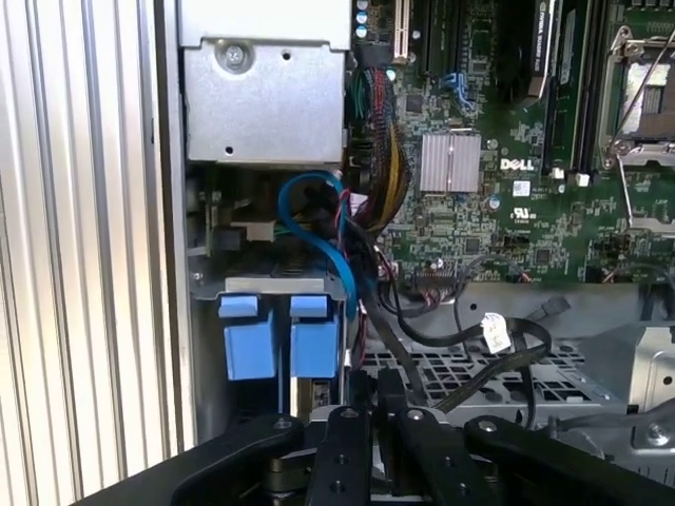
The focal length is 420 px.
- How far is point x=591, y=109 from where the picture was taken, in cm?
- 30.5 cm
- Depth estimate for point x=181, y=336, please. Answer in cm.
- 17.8 cm
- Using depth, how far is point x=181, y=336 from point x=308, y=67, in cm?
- 12.3 cm
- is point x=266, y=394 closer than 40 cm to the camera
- yes
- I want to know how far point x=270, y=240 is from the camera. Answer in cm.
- 24.0 cm
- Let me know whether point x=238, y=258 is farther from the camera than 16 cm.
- yes
